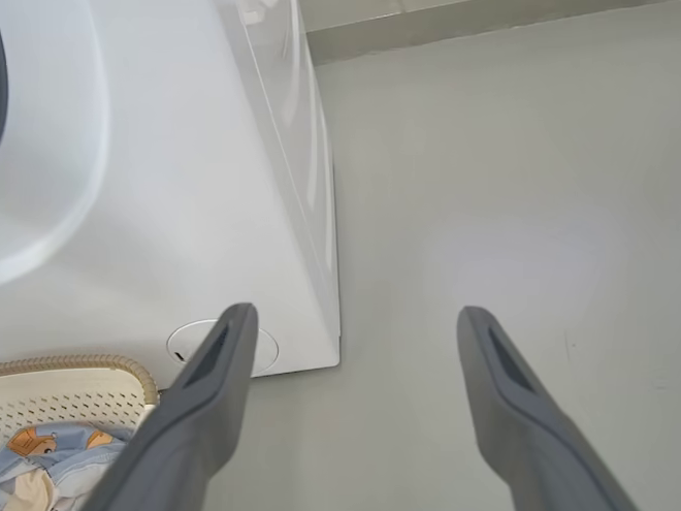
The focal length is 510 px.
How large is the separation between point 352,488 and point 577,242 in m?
0.38

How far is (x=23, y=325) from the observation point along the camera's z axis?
45.7 centimetres

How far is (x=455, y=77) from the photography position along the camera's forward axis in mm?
913

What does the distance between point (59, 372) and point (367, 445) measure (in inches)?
11.43

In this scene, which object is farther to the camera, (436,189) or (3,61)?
(436,189)

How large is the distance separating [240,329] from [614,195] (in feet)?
2.18

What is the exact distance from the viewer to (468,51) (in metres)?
0.97

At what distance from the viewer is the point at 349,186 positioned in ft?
2.46

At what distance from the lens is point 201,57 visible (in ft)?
0.92

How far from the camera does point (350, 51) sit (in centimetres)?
102.0

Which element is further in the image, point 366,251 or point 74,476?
point 366,251

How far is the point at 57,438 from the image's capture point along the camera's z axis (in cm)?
50.0

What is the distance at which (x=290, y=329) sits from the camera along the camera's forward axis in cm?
47.8

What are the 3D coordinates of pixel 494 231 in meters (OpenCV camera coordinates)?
(0.192, -0.030, 0.637)

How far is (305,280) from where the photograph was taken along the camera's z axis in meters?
0.43

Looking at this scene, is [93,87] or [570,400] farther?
[570,400]

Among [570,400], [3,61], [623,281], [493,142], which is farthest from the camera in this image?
[493,142]

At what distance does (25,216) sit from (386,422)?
1.180ft

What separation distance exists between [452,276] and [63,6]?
463 millimetres

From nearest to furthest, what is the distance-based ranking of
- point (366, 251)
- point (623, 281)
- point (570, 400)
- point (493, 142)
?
1. point (570, 400)
2. point (623, 281)
3. point (366, 251)
4. point (493, 142)

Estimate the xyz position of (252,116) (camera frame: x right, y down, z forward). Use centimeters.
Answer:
(-5.5, -8.7, 31.4)

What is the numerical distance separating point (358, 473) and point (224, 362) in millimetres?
428

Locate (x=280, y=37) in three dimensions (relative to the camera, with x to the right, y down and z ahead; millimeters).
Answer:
(-52, -188, 433)
